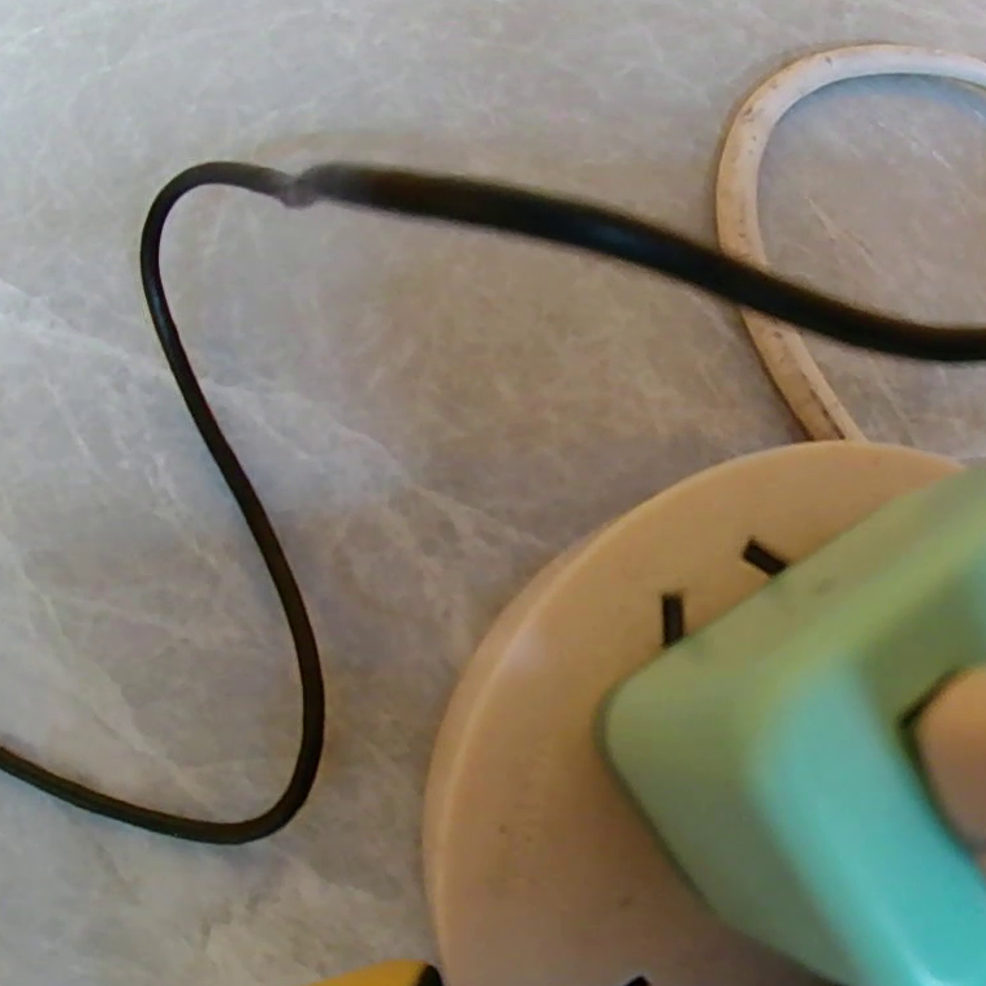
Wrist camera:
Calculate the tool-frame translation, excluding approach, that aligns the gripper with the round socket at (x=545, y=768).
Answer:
Left: 0.1 cm and up: 2.5 cm.
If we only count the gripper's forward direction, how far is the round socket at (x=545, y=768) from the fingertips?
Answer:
0.5 cm.
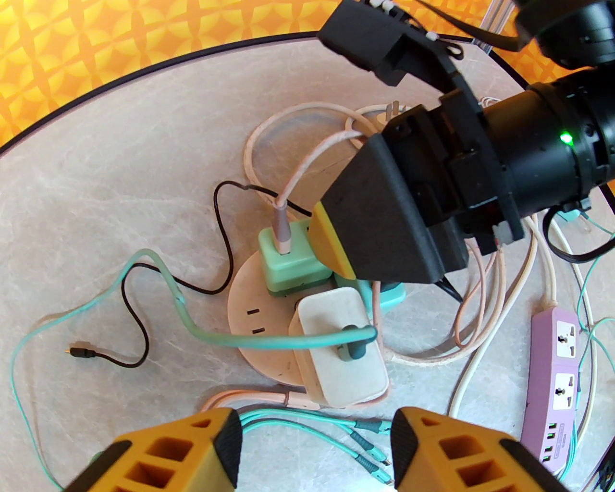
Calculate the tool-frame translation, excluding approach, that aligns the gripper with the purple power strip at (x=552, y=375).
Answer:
Right: 22.1 cm and down: 10.0 cm.
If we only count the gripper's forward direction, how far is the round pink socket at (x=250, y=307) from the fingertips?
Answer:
10.5 cm.
